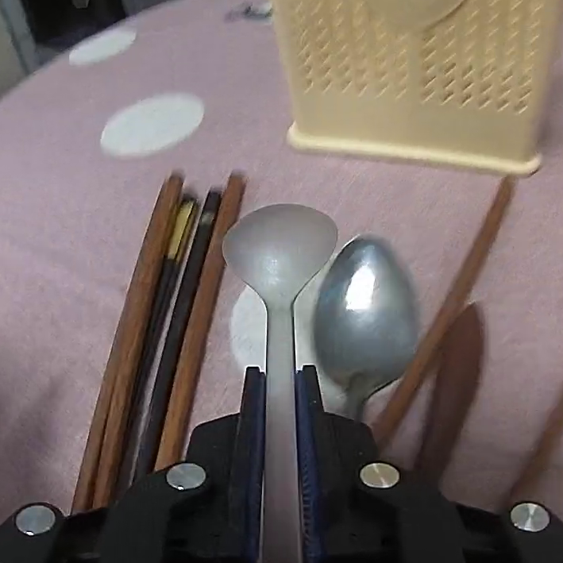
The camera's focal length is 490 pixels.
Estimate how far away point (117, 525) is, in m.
0.065
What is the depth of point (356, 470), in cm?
8.3
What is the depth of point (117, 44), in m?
0.418
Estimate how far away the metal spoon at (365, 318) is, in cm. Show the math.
Real size ≈ 5.6 cm
Opposite edges: (360, 237), (370, 396)
Apparent size = √((370 - 360)² + (396 - 237)²) = 159 px
Distance = focal length · real size / apparent size = 490 · 5.6 / 159 = 17.3 cm
